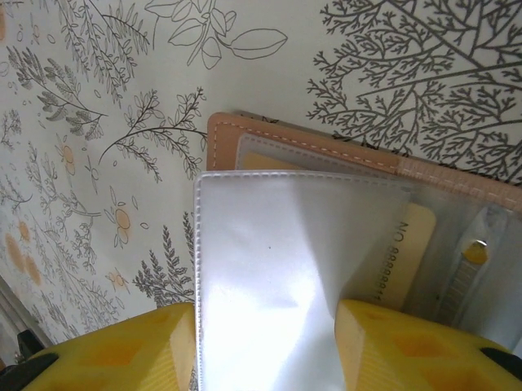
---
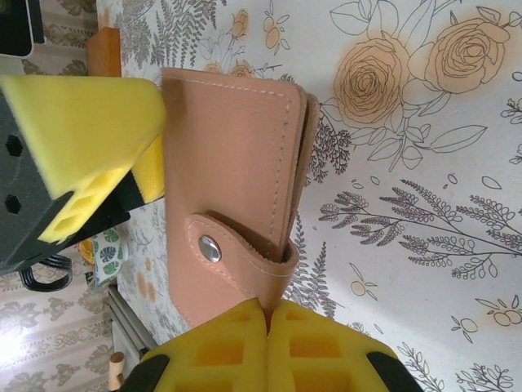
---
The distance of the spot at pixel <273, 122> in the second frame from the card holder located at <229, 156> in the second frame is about 0.7 in.
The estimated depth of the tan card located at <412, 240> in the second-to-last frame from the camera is 3.2 in.
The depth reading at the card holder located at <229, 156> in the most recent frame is 3.6 in.
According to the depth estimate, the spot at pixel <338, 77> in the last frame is 6.4 in from the camera.
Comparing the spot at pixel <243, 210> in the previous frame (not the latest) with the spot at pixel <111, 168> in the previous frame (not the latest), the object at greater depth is the spot at pixel <111, 168> in the previous frame (not the latest).
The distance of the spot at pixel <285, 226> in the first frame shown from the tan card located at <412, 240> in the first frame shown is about 1.3 in.
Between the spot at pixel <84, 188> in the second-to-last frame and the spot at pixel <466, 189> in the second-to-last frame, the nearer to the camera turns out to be the spot at pixel <466, 189> in the second-to-last frame.
